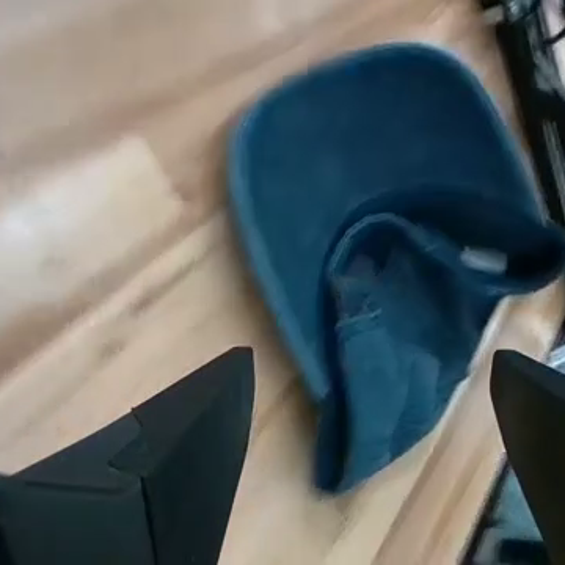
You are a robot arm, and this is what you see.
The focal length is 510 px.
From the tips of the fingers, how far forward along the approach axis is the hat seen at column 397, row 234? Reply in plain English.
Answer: The forward distance from the fingertips along the approach axis to the hat seen at column 397, row 234 is 18.6 centimetres.
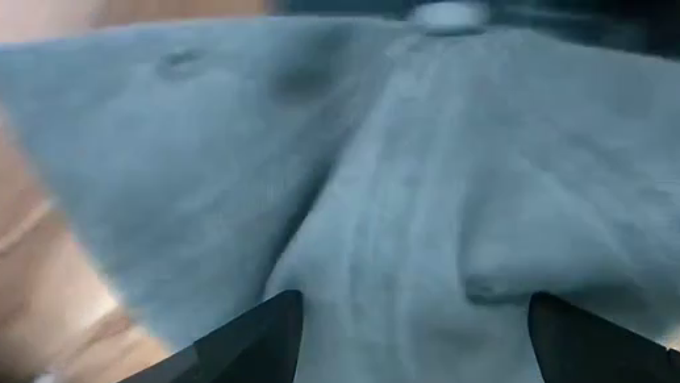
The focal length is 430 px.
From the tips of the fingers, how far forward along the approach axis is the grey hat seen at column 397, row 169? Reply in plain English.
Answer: The forward distance from the fingertips along the approach axis to the grey hat seen at column 397, row 169 is 1.8 centimetres.
